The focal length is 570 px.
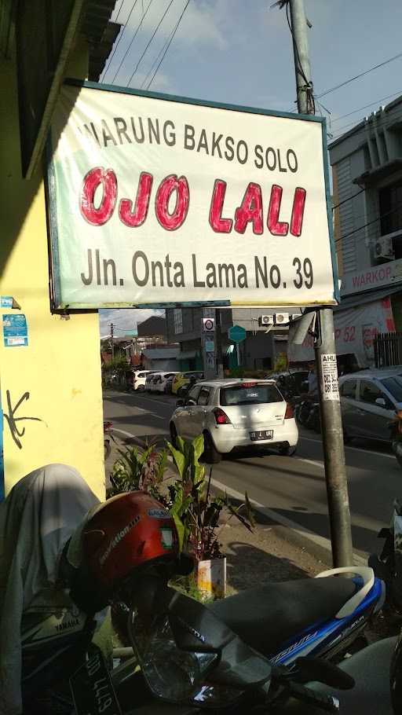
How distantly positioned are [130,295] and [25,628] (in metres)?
2.05

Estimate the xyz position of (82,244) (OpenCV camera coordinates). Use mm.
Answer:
(-714, -680, 3438)

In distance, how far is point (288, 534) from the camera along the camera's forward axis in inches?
245

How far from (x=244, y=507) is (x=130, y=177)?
487cm

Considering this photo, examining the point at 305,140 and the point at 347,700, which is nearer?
the point at 347,700

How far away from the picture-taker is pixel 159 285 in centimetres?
365

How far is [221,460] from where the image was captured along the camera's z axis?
1152 cm

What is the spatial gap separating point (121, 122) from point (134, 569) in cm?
290

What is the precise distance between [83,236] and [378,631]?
130 inches

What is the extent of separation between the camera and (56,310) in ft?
10.9

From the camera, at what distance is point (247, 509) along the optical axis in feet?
16.5

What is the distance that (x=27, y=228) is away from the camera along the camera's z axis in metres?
3.31

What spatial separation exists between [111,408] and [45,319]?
25.9 m

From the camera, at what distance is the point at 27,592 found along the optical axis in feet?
6.70

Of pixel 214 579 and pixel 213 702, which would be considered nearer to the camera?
pixel 213 702

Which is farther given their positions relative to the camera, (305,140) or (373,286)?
(373,286)

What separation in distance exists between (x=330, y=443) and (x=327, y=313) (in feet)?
3.26

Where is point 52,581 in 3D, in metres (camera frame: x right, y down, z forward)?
(-0.53, 0.80, 2.03)

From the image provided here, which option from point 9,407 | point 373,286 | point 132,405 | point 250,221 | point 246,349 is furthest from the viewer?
point 246,349

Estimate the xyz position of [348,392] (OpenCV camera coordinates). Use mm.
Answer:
(3239, 769, 12523)

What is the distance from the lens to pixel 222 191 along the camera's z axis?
3.93m

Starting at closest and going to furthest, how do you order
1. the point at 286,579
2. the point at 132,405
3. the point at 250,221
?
the point at 250,221, the point at 286,579, the point at 132,405

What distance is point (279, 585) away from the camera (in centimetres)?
259
